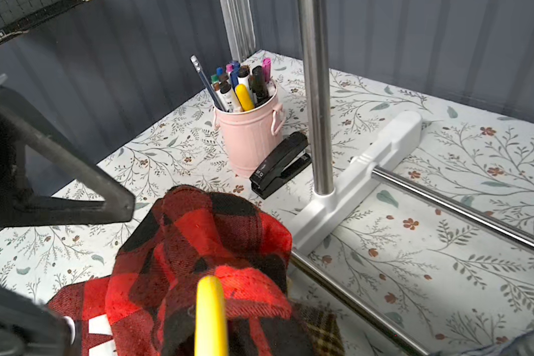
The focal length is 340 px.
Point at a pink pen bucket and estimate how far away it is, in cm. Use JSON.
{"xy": [250, 129], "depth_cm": 46.4}
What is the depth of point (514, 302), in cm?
32.6
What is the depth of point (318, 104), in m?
0.321
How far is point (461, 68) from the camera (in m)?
0.496
